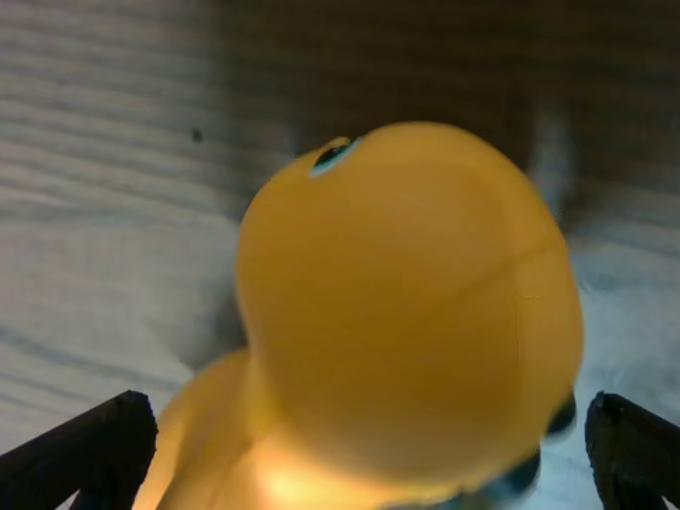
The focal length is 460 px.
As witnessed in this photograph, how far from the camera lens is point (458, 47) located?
0.10 metres

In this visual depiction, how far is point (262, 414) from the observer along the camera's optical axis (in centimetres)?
7.7

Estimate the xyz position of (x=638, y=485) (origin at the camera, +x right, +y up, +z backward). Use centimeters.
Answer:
(5.2, -4.0, -7.7)

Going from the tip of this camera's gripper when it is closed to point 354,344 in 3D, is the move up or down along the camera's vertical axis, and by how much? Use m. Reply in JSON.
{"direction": "up", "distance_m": 0.021}

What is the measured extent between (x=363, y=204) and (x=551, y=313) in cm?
3.1

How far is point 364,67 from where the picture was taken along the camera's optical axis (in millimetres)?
106

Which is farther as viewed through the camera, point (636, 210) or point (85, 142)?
point (85, 142)

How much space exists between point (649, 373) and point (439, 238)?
0.10m

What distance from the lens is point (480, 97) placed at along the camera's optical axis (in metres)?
0.10

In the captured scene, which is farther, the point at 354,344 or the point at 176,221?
the point at 176,221

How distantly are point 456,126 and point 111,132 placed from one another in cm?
9.3

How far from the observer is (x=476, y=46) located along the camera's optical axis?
9.9 centimetres

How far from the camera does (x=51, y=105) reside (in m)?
0.13

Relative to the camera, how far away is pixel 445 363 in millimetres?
62

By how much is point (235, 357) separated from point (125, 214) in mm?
61

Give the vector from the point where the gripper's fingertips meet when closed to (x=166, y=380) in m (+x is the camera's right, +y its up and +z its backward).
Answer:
(-0.067, -0.012, -0.075)

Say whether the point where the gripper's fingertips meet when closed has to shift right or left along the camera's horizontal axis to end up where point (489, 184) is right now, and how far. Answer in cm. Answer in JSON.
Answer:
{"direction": "right", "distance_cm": 1.7}

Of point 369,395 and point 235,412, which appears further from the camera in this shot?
point 235,412

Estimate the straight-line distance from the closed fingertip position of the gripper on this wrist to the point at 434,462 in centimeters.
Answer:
3.1

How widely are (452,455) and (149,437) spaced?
0.218 ft

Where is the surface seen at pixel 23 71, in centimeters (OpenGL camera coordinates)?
(-8.4, 4.9, -12.6)

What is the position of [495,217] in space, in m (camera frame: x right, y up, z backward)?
(0.022, 0.005, -0.064)

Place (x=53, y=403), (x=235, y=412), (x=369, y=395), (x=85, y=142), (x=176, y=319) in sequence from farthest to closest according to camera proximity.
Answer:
(x=53, y=403), (x=176, y=319), (x=85, y=142), (x=235, y=412), (x=369, y=395)

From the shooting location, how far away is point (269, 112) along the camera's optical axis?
0.380 ft

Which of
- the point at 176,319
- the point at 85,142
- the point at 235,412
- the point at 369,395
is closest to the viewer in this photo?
the point at 369,395

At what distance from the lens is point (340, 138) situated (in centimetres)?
11.5

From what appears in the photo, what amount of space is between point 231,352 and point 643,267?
12.5 cm
